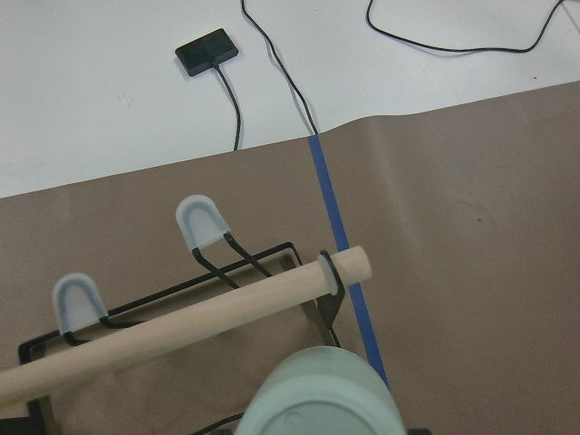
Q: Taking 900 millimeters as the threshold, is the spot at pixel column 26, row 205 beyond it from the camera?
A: No.
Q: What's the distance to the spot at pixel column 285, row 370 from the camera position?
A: It's 181 millimeters away.
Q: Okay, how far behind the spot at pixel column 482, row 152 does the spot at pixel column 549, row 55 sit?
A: Just about 168 millimeters.
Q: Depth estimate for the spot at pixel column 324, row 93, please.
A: I'd estimate 539 millimeters.
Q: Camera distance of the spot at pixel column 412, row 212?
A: 362 millimeters from the camera.
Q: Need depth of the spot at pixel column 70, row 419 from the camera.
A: Close to 311 millimeters.
